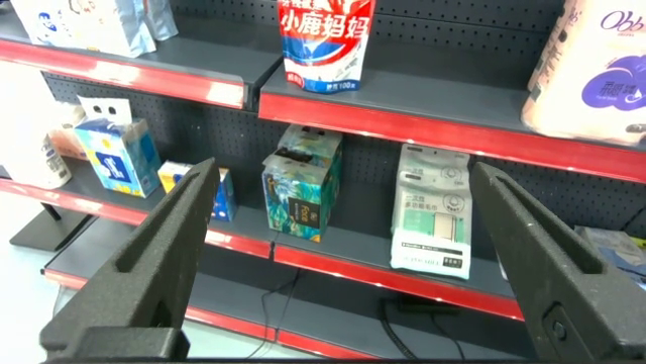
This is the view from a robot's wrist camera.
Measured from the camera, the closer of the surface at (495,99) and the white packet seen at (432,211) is the surface at (495,99).
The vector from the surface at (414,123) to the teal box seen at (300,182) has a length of 26.9 cm.
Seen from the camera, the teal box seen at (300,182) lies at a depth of 67.3 cm.
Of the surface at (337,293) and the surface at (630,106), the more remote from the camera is the surface at (337,293).
